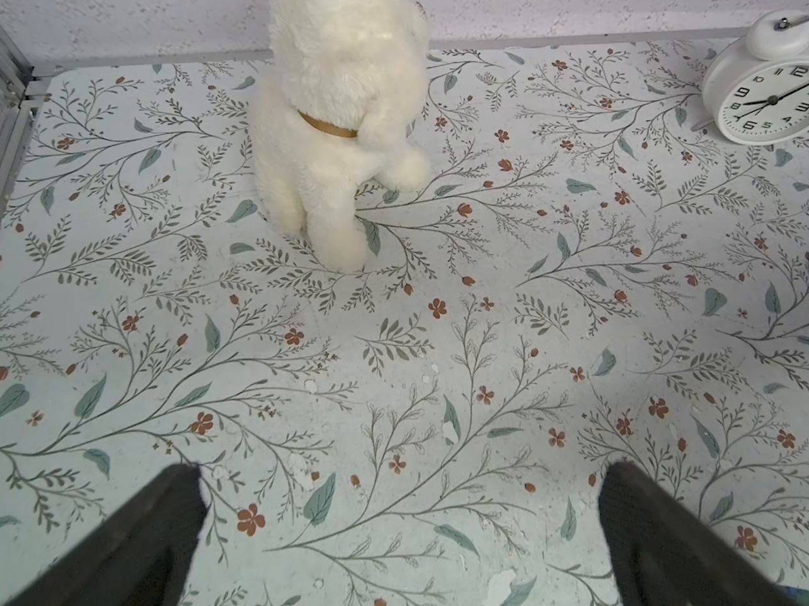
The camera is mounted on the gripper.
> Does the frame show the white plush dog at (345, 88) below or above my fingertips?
above
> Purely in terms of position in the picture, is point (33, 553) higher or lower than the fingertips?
lower
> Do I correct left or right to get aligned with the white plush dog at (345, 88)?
left
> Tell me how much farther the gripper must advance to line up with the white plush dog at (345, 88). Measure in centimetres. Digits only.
21.6
